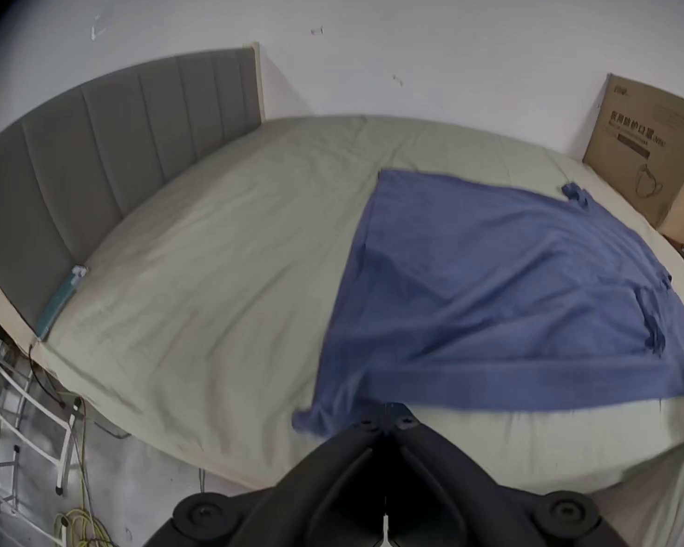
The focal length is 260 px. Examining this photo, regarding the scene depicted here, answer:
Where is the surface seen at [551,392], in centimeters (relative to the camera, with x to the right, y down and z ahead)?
(19.1, 10.9, 17.3)

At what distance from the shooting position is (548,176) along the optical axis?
1.829 ft

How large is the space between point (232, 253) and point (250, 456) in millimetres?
249

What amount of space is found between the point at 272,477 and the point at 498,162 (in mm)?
786

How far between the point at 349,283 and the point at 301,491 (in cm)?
23.7

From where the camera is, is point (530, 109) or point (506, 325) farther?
point (530, 109)

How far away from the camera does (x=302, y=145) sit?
67.3cm

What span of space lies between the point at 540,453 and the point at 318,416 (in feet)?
0.615

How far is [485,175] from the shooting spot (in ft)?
1.678

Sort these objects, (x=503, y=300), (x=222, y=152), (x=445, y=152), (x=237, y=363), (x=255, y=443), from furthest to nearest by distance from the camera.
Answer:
(x=222, y=152), (x=445, y=152), (x=503, y=300), (x=237, y=363), (x=255, y=443)

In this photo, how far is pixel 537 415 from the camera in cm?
16.2

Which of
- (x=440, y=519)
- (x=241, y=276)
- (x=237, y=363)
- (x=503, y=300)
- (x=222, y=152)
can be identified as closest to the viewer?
(x=440, y=519)

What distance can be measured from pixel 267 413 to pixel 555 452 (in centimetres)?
24.6

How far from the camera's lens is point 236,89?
2.600 ft

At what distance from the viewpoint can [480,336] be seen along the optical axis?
8.63 inches

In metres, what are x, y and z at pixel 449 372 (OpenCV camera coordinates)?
(0.088, 0.083, 0.197)

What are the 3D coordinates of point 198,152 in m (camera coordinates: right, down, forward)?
(-0.450, -0.373, 0.696)

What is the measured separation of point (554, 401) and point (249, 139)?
3.261 feet

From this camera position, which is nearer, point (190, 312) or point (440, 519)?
point (440, 519)

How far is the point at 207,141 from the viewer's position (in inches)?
28.38

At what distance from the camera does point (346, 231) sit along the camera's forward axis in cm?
35.3

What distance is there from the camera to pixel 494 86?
78.5 cm

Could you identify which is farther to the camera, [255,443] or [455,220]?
[455,220]
